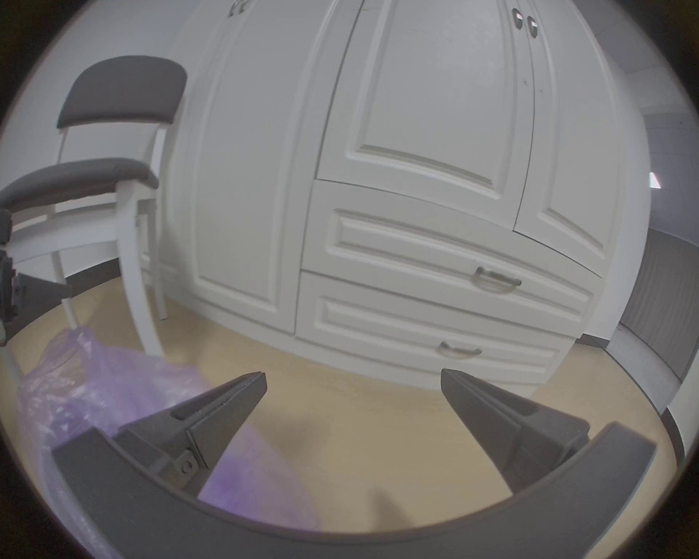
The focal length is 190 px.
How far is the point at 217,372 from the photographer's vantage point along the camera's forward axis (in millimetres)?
374

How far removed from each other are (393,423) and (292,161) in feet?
1.953

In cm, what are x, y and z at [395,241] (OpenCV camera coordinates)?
(8.3, -7.0, 33.8)

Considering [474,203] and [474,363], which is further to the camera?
[474,363]

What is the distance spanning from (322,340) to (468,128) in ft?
1.805

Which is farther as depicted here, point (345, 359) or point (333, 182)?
point (345, 359)

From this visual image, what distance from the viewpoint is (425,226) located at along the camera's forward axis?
31.8 cm

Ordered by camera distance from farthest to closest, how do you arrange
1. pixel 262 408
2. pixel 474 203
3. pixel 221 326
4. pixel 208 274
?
pixel 221 326 → pixel 208 274 → pixel 262 408 → pixel 474 203

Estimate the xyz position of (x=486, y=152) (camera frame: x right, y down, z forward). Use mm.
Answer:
(250, -233, 256)

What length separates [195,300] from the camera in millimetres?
517

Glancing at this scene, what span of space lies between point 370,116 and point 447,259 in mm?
300

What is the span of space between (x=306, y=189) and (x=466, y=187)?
0.296 m

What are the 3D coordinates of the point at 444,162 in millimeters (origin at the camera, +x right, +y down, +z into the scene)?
(168, -207, 280)

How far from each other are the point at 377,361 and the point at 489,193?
1.466ft

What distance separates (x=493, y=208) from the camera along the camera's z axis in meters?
0.286

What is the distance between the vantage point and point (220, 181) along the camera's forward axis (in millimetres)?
361

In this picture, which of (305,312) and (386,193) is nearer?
(386,193)

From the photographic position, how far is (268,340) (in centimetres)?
50.1

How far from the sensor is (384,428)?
34.5 cm

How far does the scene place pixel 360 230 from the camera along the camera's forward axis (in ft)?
1.127

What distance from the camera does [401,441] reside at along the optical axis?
31.7 centimetres

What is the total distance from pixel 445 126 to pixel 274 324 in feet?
1.883

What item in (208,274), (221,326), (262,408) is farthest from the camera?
(221,326)
